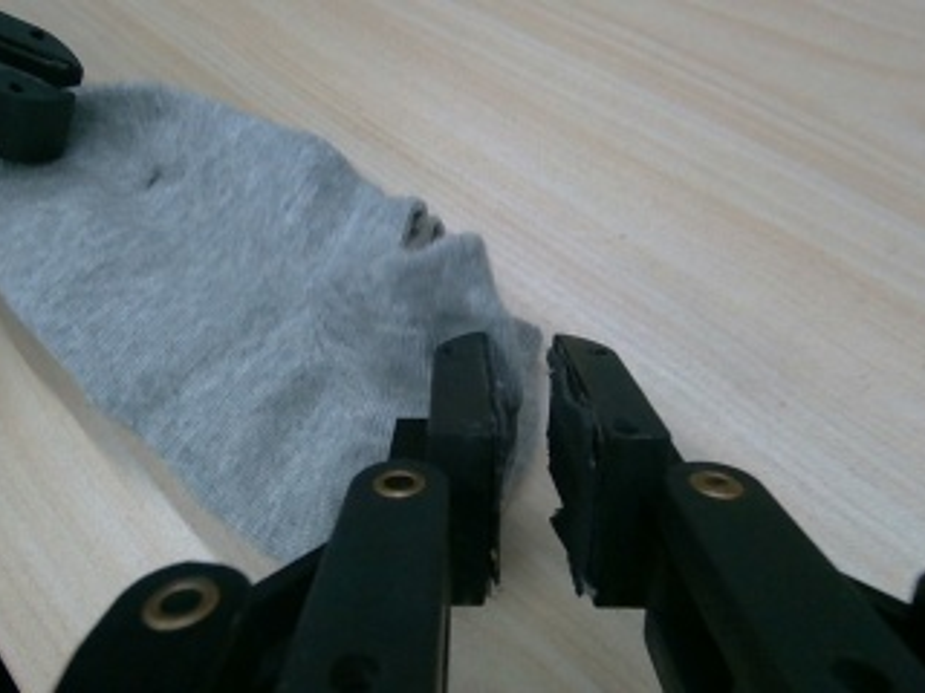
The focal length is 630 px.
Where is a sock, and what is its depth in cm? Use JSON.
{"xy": [241, 293], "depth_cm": 13.4}
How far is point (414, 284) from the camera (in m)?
0.108
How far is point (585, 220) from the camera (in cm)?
16.3
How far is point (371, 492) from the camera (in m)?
0.068
